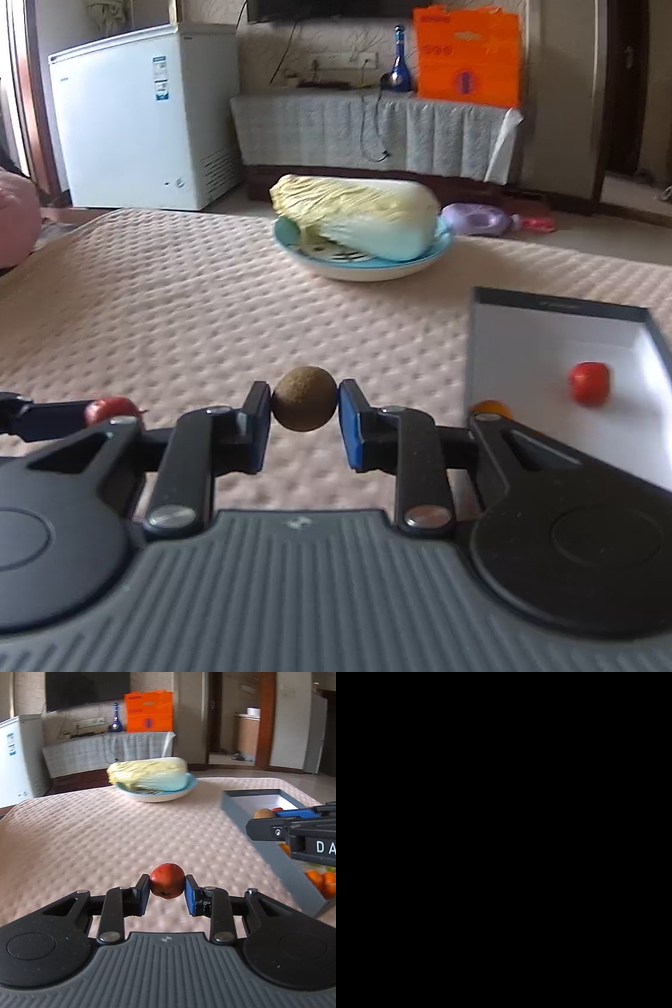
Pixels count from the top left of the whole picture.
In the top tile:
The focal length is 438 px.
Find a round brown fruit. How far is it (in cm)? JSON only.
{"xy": [304, 407], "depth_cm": 13.4}
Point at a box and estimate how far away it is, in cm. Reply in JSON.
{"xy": [559, 312], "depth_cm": 32.8}
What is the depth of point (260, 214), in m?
1.941
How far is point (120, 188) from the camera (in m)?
2.000
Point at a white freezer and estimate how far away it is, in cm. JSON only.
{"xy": [142, 112], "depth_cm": 174.9}
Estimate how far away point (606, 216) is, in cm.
189.4
